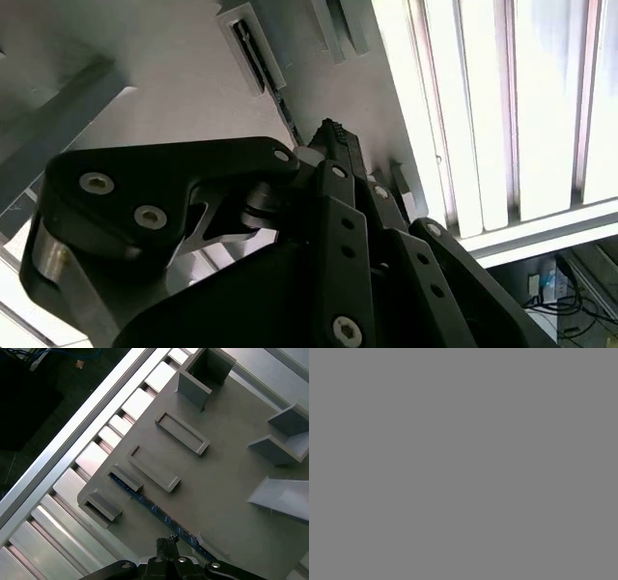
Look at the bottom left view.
> Give me the depth of the grey fixture plate at x=232, y=473.
Around 195 millimeters.
> Point x=293, y=566 to point x=193, y=366, how far?
Around 217 millimeters.
> From this vantage point, how far off is the table slats at x=58, y=493?
Around 214 millimeters.
> Camera-to-point x=295, y=552 range?
Around 189 millimeters.
> Less than 100 millimeters between the lens and point x=203, y=453? Answer yes or no.
No.
